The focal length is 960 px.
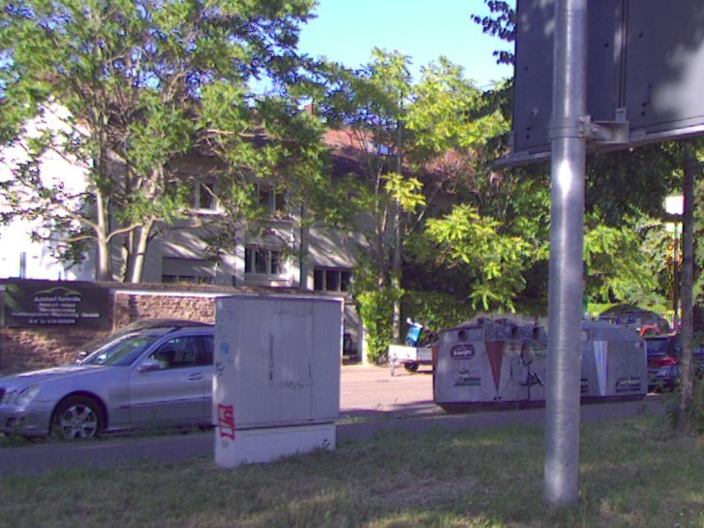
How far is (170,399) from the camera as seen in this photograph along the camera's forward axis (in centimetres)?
1217

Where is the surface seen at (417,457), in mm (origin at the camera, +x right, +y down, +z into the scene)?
(565, 1595, 8133)

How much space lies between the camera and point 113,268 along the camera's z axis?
1228 inches

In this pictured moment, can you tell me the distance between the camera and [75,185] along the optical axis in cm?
3197

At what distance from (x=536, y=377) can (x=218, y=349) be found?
28.6 ft

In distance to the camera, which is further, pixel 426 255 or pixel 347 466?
pixel 426 255

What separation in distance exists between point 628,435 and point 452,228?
19.4 metres

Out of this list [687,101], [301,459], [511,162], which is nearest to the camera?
[687,101]

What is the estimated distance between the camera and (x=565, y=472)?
25.2ft

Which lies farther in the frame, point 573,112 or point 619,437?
point 619,437

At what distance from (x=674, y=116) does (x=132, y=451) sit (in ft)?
19.9

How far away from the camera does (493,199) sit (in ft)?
120

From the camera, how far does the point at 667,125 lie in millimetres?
6328

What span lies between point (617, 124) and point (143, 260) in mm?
26917

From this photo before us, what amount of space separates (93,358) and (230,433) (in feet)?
17.3

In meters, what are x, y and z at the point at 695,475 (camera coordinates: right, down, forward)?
(2.74, 1.62, 7.55)

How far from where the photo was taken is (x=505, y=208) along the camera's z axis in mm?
35663

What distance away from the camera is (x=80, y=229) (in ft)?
90.1

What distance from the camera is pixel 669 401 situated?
10638mm

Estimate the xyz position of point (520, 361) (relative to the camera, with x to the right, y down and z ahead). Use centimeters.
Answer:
(275, 154, 1560)

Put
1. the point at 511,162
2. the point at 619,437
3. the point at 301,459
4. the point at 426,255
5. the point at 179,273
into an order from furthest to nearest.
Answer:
1. the point at 179,273
2. the point at 426,255
3. the point at 619,437
4. the point at 301,459
5. the point at 511,162

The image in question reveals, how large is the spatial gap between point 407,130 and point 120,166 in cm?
1083
